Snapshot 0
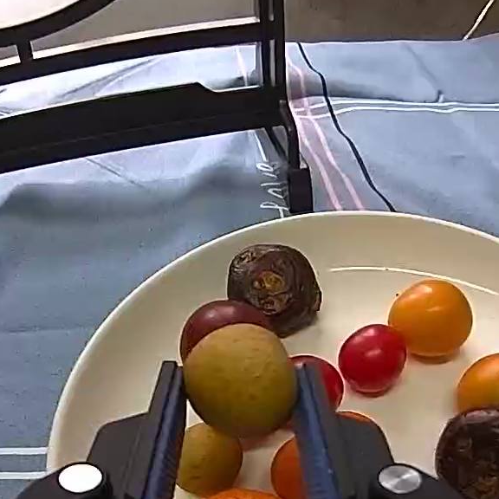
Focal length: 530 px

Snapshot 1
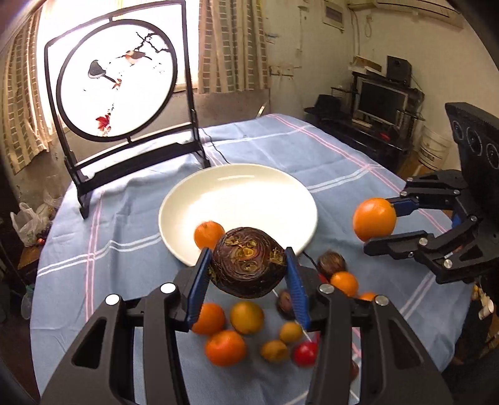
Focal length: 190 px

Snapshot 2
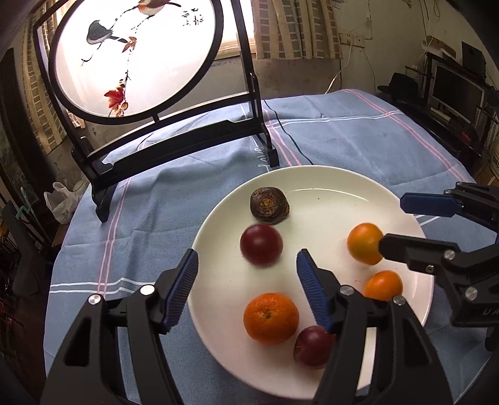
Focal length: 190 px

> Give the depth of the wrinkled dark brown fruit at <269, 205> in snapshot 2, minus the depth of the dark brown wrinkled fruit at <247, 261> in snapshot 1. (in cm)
11.3 cm
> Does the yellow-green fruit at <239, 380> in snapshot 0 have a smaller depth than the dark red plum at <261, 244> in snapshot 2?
Yes
